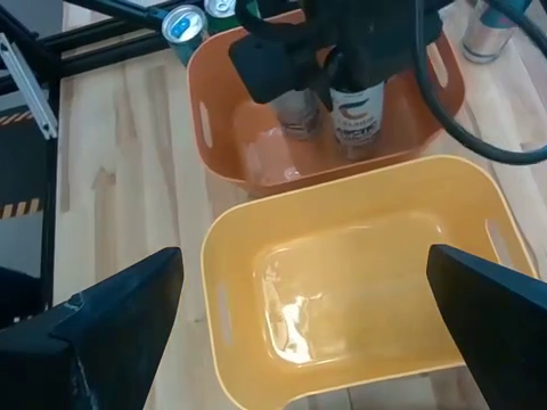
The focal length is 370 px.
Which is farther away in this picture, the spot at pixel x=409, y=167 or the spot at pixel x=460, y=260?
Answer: The spot at pixel x=409, y=167.
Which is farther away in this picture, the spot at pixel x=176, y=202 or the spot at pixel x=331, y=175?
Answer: The spot at pixel x=176, y=202.
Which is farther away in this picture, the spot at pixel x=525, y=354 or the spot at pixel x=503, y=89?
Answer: The spot at pixel x=503, y=89.
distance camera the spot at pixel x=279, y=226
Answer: 409 millimetres.
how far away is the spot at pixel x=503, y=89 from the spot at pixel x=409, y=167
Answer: 233 millimetres.
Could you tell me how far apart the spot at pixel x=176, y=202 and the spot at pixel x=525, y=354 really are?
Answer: 470 millimetres.
